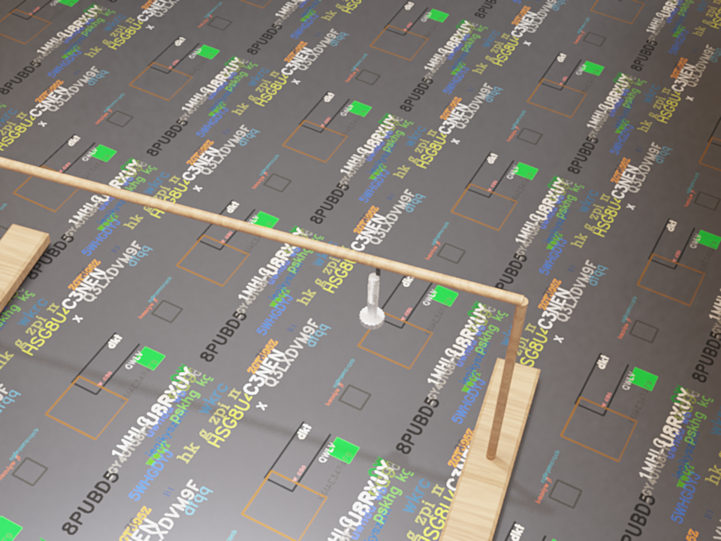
In three-dimensional space, how far apart are the bolt @ (372, 312) and point (381, 293)? Tell me briefly. Roughly 17.9 centimeters.
Report the depth value at the bolt @ (372, 312). Tell me briefly. I'd estimate 66.8 centimeters.
Out of point (134, 294) and point (409, 90), which one is the farther away? Tell me briefly. The more distant is point (409, 90).
What's the depth to point (472, 506)? Tell me briefly. 71.8 centimeters, roughly.
From the camera, how far is point (506, 445)? Tell me briefly. 74.8 centimeters, roughly.
